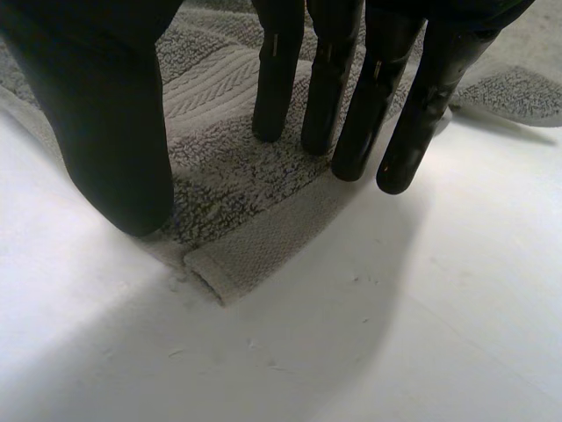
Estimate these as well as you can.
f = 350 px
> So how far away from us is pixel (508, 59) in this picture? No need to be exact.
20 in.
